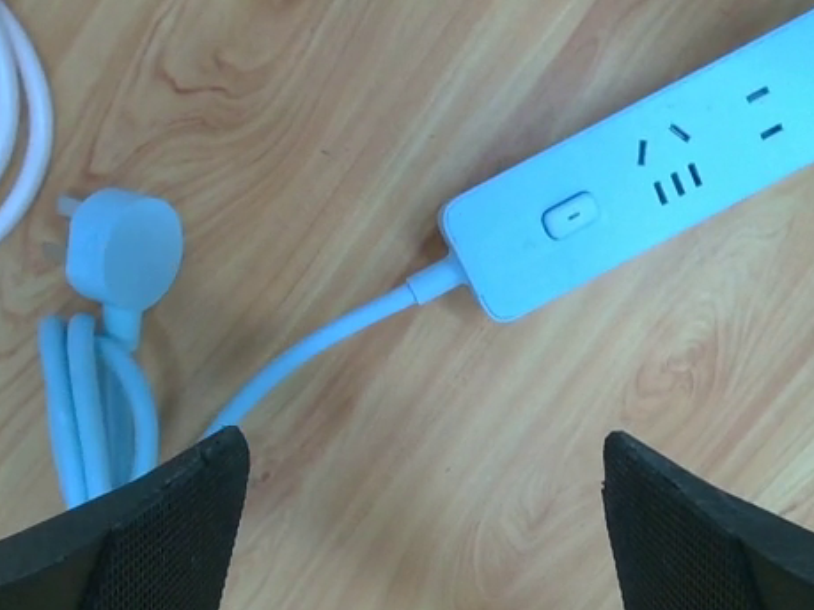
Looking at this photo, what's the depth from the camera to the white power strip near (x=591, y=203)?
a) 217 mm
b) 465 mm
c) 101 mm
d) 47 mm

a

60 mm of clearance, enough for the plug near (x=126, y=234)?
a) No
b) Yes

b

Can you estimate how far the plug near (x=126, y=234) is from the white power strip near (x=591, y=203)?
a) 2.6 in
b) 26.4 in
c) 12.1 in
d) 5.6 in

d

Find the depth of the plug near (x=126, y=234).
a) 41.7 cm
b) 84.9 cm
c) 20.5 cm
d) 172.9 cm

c

